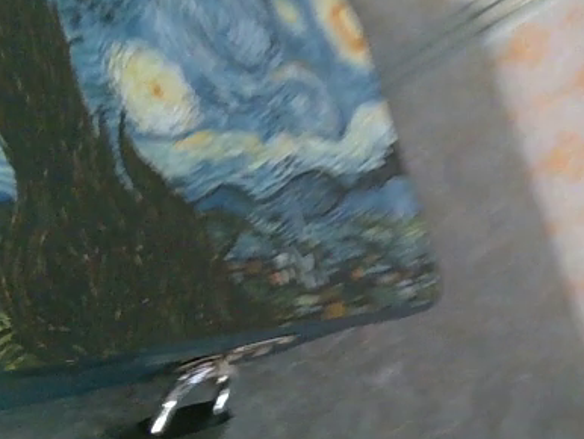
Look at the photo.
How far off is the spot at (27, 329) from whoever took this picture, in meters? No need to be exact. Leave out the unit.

0.10

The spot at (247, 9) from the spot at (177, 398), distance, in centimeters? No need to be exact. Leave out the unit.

11

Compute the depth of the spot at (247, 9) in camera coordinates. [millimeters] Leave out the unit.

182

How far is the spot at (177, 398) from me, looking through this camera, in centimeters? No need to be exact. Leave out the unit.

16

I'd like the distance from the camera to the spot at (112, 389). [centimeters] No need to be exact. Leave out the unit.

19

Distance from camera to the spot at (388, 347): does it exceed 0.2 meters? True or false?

True

